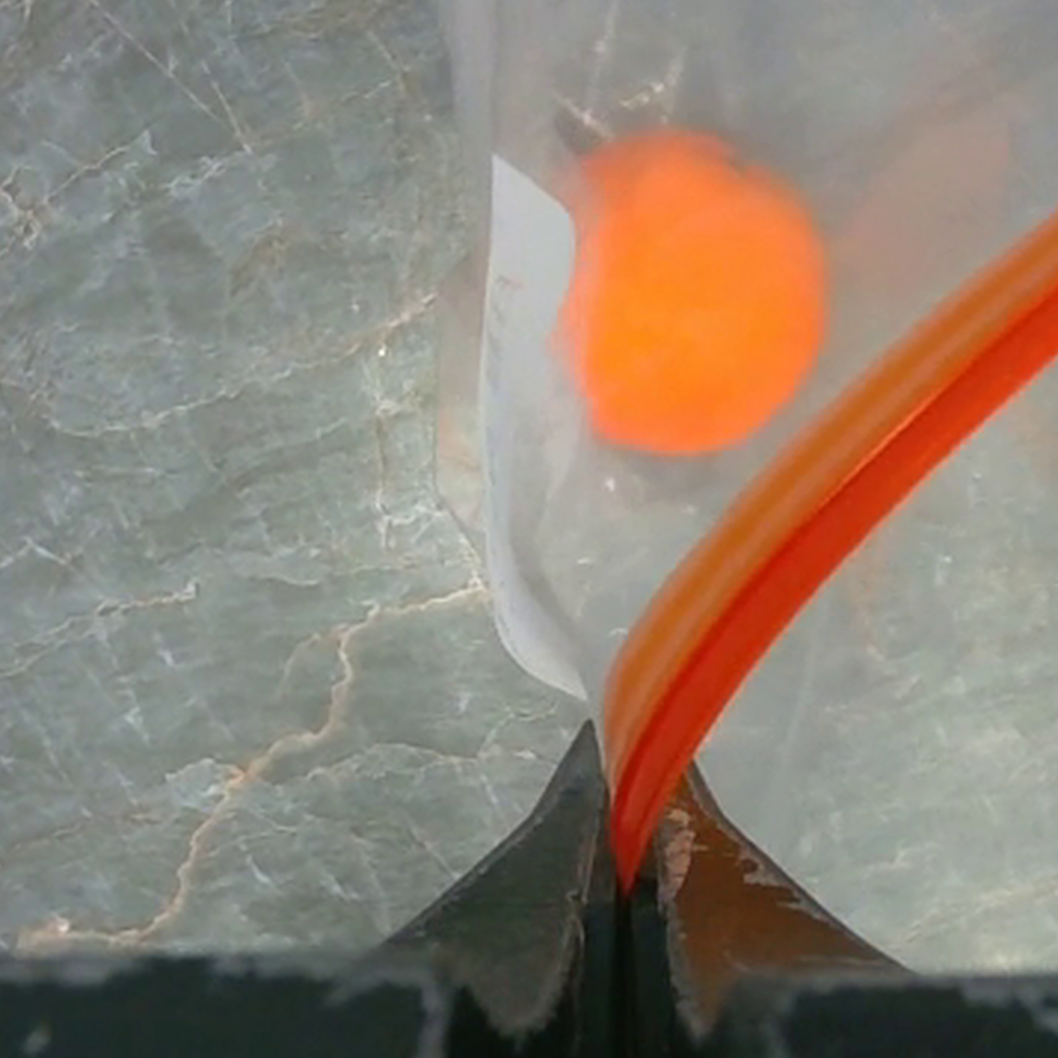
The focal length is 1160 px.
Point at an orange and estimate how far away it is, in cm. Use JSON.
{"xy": [691, 327], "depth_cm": 33.4}
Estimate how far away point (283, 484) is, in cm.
35.2
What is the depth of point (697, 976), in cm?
7.2
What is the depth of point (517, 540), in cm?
35.5
